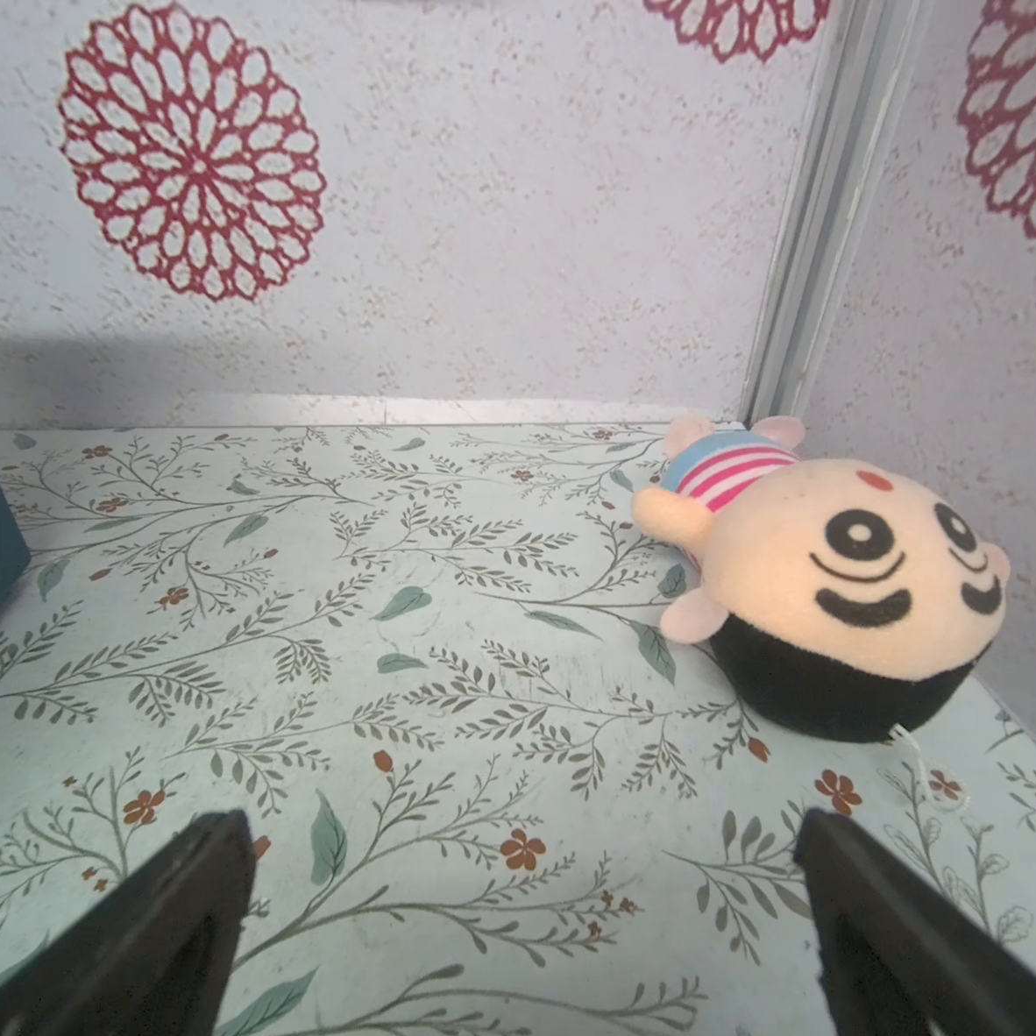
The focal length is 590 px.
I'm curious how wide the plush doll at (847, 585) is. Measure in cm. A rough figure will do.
About 11 centimeters.
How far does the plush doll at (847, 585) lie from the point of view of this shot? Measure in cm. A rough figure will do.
About 21 centimeters.
